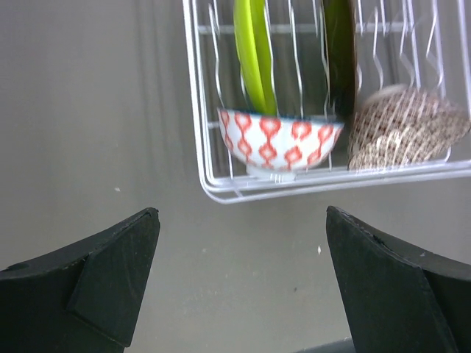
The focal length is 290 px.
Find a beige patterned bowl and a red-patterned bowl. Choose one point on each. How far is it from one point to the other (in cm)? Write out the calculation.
Beige patterned bowl: pixel (405, 125), depth ≈ 26.2 cm
Red-patterned bowl: pixel (277, 147), depth ≈ 22.9 cm
Offset in the image plane ≈ 12.5 cm
Depth offset = 26.2 - 22.9 = 3.3 cm
Distance = sqrt(offset in the image plane^2 + depth offset^2) = sqrt(12.5^2 + 3.3^2) = 12.9 cm
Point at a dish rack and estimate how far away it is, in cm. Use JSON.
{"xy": [399, 43], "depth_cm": 38.4}
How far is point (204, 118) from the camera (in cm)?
34.0
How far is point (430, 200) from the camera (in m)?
0.389
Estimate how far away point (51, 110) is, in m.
0.312
